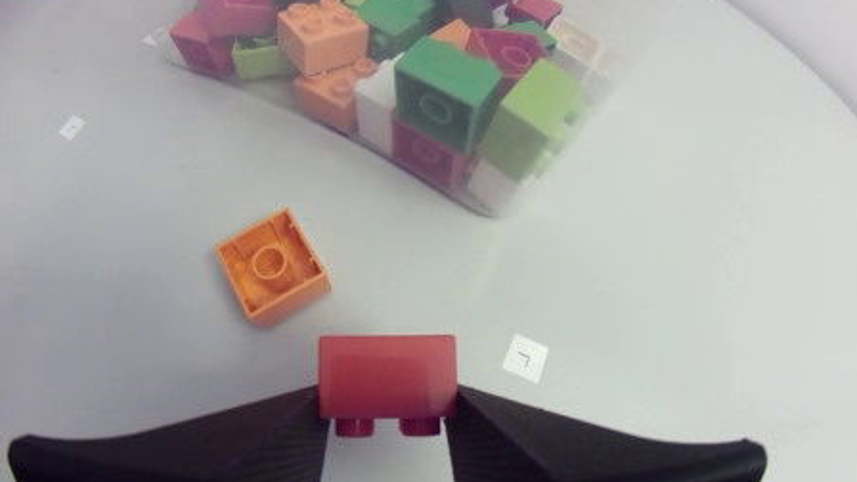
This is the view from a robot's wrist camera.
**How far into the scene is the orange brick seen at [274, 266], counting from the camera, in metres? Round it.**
0.16 metres

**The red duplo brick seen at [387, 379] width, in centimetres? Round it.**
2 centimetres

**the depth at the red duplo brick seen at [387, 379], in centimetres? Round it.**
9 centimetres

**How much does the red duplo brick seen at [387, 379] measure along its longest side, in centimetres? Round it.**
3 centimetres

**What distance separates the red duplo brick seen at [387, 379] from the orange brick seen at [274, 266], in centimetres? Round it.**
8 centimetres

